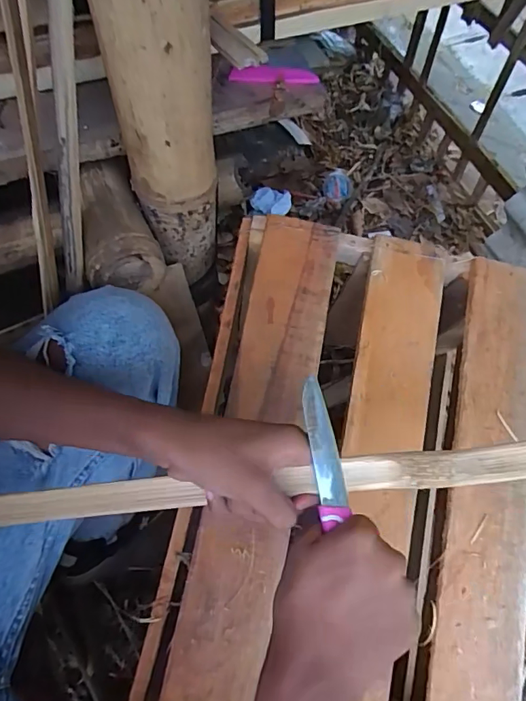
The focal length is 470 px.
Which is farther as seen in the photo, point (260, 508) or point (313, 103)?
point (313, 103)

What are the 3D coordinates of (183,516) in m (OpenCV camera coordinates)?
(-0.080, 0.167, 0.474)

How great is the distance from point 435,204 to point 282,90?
80.0cm

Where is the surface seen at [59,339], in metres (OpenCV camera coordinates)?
(-0.169, -0.009, 0.391)

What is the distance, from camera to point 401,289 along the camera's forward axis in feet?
1.723

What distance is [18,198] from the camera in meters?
0.539

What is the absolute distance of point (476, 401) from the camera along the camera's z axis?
0.501m

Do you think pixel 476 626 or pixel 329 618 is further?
pixel 476 626

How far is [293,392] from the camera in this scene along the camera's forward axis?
1.597 feet

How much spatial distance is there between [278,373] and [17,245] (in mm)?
336

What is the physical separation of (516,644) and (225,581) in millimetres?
286

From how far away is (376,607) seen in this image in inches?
11.13

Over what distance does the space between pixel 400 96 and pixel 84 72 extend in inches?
42.38

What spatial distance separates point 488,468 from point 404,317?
234 millimetres

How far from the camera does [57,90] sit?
369 millimetres

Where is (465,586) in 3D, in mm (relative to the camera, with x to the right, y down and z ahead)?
(198, 231, 461)

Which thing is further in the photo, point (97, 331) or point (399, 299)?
point (399, 299)

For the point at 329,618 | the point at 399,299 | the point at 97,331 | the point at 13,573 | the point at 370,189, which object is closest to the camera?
the point at 329,618

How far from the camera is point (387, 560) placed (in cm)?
29.0

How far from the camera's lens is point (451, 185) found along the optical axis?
4.017 ft

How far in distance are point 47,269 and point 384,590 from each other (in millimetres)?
386

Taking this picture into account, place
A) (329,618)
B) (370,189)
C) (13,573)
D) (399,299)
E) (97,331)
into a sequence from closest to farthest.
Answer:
(329,618), (97,331), (13,573), (399,299), (370,189)

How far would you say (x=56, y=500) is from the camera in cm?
35.2
